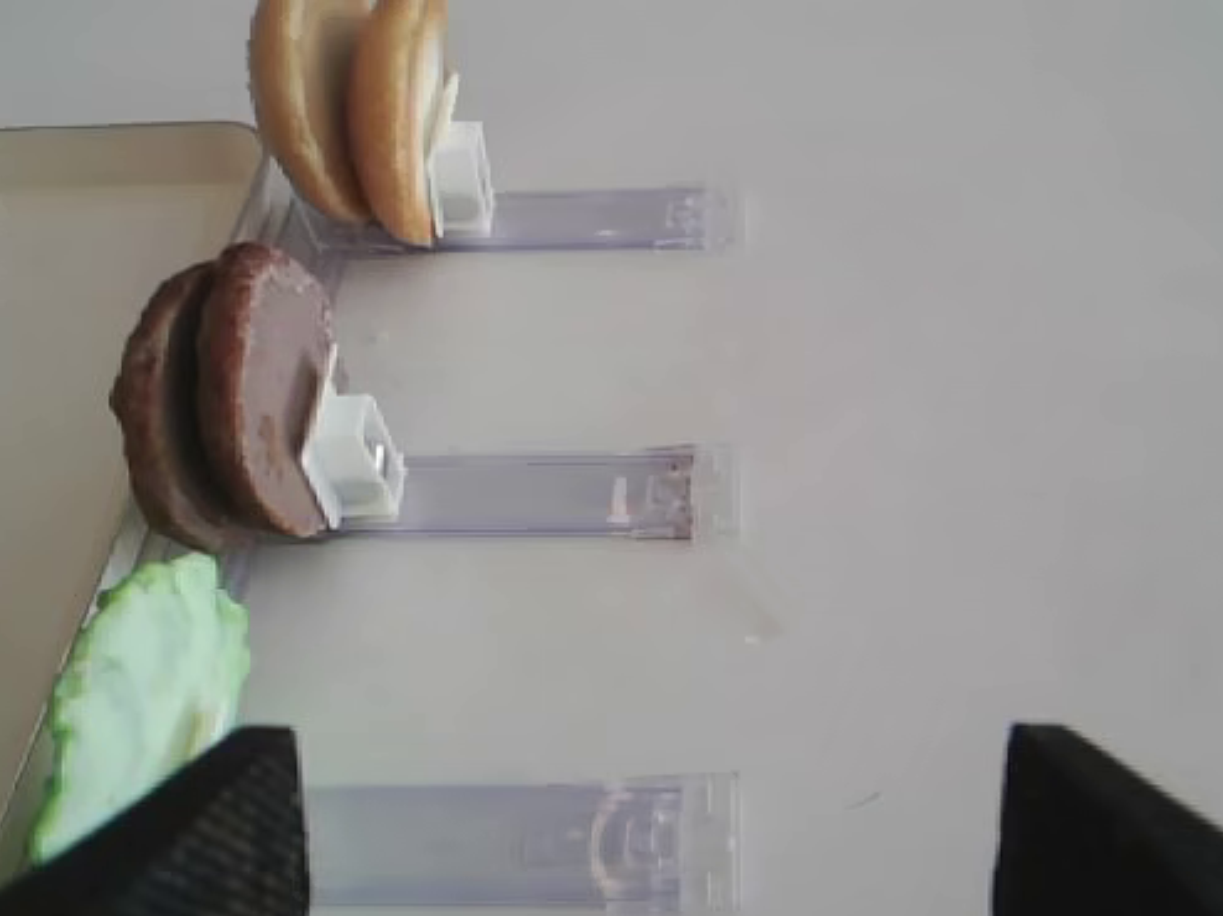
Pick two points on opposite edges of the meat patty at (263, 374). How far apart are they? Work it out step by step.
True size ≈ 8.3 cm
Edges: (258, 527), (269, 247)
Size in the image = √((269 − 258)² + (527 − 247)²) = 280 px
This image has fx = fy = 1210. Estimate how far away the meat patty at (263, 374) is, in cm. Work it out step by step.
Distance from the camera = focal length × true size ÷ size in the image = 1210 × 8.3 ÷ 280 = 35.9 cm
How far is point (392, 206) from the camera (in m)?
0.451
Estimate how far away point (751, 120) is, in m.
0.535
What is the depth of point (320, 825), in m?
0.347
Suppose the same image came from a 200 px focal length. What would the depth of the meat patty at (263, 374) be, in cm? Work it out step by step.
Distance from the camera = focal length × true size ÷ size in the image = 200 × 8.3 ÷ 280 = 5.9 cm
